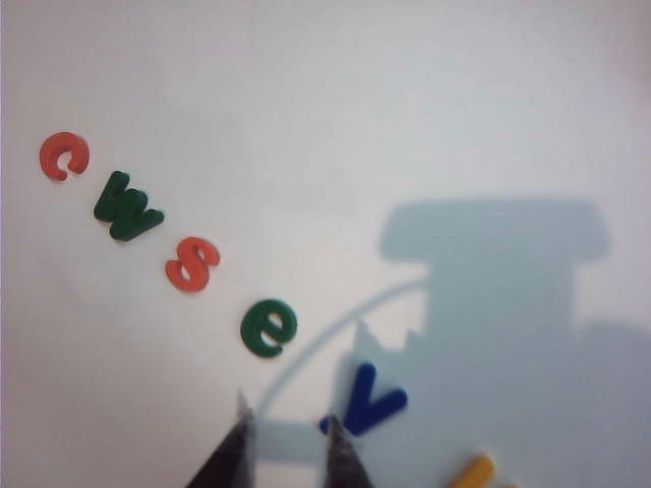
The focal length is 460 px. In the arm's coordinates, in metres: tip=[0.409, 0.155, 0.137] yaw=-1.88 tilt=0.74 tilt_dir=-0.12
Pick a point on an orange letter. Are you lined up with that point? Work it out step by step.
Orange letter: pixel (188, 248)
Going straight down, the gripper lands at: (352, 374)
Offset right in the image ~ -0.075 m
Offset up in the image ~ 0.053 m
Image right, in the arm's axes = (cos(yaw), sin(yaw)) = (cos(-1.88), sin(-1.88)) = (-0.304, -0.953)
Image up, in the arm's axes = (-sin(yaw), cos(yaw)) = (0.953, -0.304)
Move = offset right * image right + offset up * image up = -0.075 * (-0.304, -0.953) + 0.053 * (0.953, -0.304) = (0.073, 0.055) m
New position = tip + move = (0.409, 0.155) + (0.073, 0.055) = (0.482, 0.210) m
Distance to move = sqrt(0.073**2 + 0.055**2) = 0.091 m
Lined up (within 0.02 m)? 0.091 >= 0.02, so no
